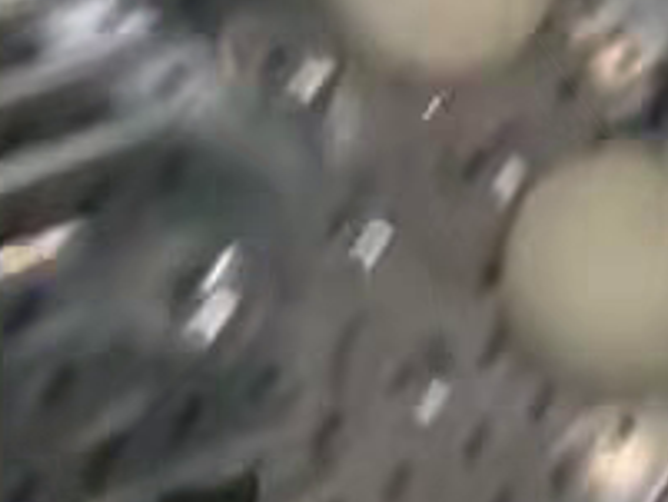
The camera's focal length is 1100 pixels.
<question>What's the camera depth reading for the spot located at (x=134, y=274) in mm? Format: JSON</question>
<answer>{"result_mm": 320}</answer>
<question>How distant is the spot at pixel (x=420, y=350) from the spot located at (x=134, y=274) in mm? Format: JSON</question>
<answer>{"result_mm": 89}</answer>
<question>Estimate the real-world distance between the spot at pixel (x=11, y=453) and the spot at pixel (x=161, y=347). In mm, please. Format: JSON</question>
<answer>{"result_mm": 49}</answer>
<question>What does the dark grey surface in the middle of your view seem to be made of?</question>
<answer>It's too blurry to tell what the dark grey surface is made of.</answer>
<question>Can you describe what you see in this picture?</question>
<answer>It's a very blurry view of a dark grey surface with small bright white patches and dark specks, two pale beige rounded shapes at the top and right, and streaks of light and dark at the left.</answer>
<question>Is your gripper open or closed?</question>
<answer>Can't tell from this view</answer>
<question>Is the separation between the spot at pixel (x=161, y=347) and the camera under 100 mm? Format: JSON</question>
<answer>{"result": false}</answer>
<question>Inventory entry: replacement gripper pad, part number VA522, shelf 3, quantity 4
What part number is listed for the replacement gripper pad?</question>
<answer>VA522</answer>
